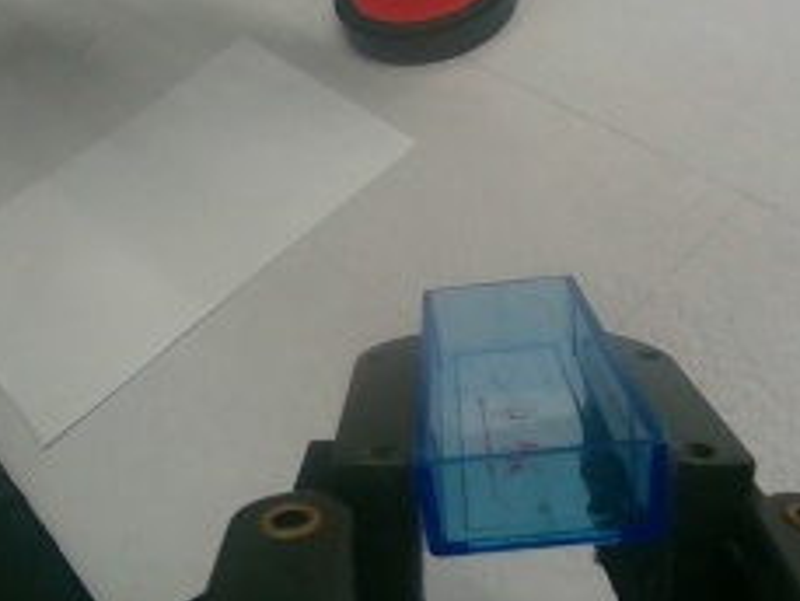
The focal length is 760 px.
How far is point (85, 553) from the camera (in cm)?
19.4
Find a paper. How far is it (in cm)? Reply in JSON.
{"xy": [113, 253], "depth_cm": 25.1}
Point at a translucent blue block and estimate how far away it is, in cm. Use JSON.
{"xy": [539, 452], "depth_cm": 7.6}
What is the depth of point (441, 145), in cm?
24.9
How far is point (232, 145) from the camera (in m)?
0.269
